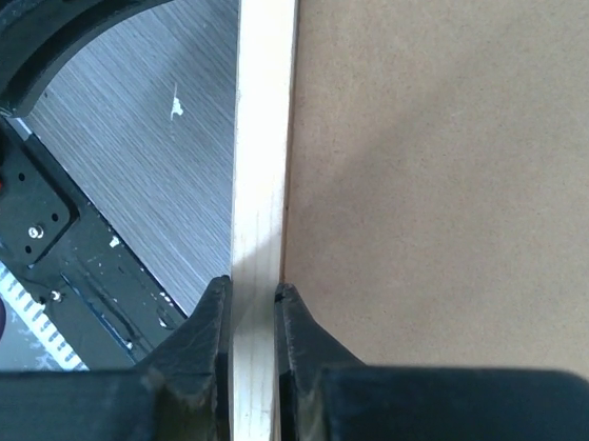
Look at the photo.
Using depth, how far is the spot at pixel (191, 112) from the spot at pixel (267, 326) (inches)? 7.9 inches
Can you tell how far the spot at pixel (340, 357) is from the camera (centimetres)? 8.5 centimetres
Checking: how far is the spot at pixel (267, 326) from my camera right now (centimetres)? 13.4 centimetres
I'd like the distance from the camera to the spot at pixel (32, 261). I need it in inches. 13.7 inches
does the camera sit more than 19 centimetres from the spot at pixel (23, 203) yes
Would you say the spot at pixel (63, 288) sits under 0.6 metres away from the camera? yes
